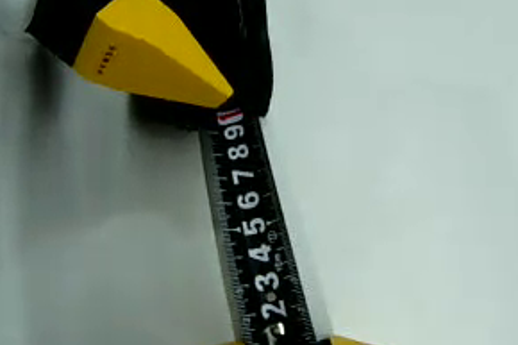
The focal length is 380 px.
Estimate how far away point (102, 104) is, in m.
0.163
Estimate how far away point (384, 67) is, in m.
0.168
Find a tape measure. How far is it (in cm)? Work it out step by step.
Position in the image: (267, 292)
Edge pixels: (220, 252), (287, 234)
Span in the image = sqrt((287 - 220)^2 + (252 - 234)^2) = 69 px
True span ≈ 2.2 cm
Distance = focal length * true span / span in the image = 380 * 2.2 / 69 = 12.1 cm
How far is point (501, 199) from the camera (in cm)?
14.2
